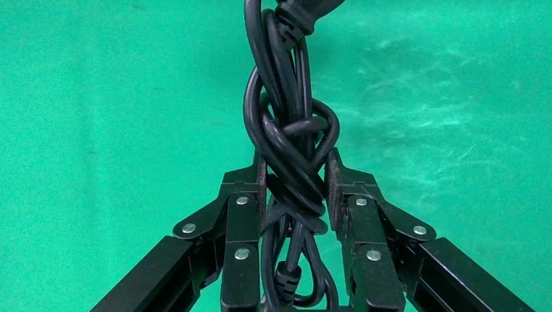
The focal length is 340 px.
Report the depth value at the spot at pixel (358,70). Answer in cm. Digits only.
22.6
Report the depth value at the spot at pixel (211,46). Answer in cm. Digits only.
23.6
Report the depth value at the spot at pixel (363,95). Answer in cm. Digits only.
23.0
